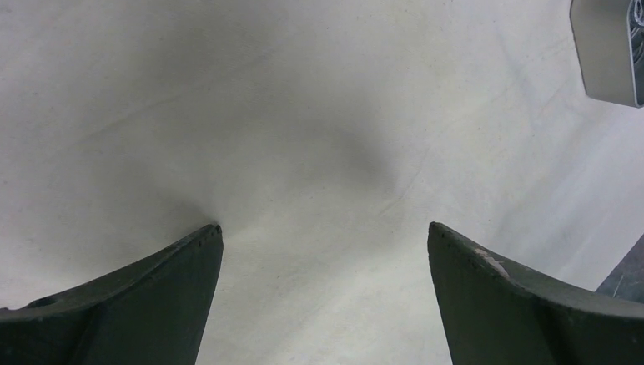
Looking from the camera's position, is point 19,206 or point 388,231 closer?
point 19,206

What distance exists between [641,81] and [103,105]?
0.305 m

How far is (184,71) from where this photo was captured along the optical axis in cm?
12.1

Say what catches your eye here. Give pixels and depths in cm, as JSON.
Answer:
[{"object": "steel tray", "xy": [603, 53], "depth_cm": 20.6}]

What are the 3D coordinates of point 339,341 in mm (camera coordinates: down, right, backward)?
(97, 11, -219)

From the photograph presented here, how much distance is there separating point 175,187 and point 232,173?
0.85 inches

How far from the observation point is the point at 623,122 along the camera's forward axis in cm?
28.0

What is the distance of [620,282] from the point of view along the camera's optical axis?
45.7cm

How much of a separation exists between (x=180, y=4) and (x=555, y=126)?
0.235 metres

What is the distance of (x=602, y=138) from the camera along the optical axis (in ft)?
0.896

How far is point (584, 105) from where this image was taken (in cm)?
24.3

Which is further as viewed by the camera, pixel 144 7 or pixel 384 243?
pixel 384 243

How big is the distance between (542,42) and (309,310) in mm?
196

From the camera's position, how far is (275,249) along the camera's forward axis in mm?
168

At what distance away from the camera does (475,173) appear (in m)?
0.214

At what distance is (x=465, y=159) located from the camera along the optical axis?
20.5 cm

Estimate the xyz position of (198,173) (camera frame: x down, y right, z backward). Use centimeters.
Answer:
(-0.3, -4.7, -13.7)
